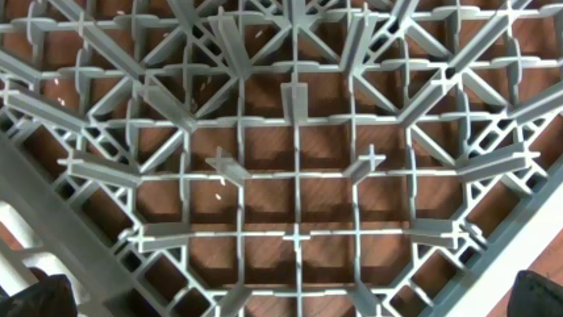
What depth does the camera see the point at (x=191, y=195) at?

11.8 in

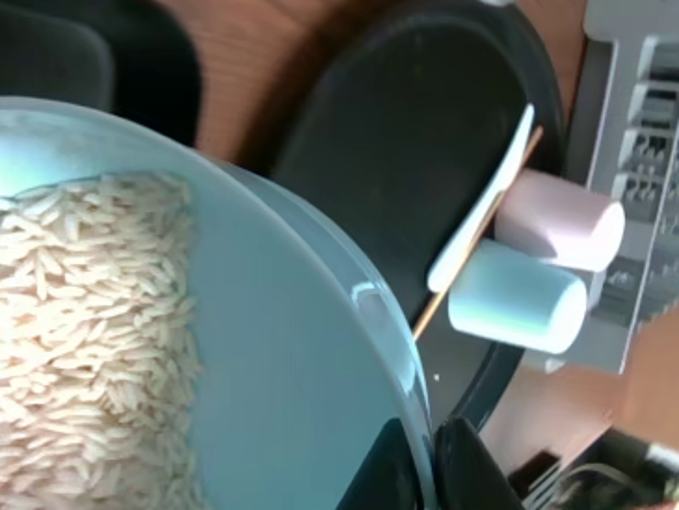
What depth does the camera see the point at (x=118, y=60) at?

9.0 in

